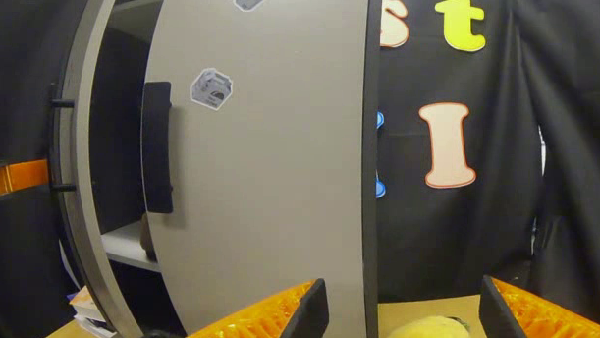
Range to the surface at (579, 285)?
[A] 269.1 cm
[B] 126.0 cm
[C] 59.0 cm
C
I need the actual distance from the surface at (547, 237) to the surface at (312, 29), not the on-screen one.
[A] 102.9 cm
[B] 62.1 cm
A
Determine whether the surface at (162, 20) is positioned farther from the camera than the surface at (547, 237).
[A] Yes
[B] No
B
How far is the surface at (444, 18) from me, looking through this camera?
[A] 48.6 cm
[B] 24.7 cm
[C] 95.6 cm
C
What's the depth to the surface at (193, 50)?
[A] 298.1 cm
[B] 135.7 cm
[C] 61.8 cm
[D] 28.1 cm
D
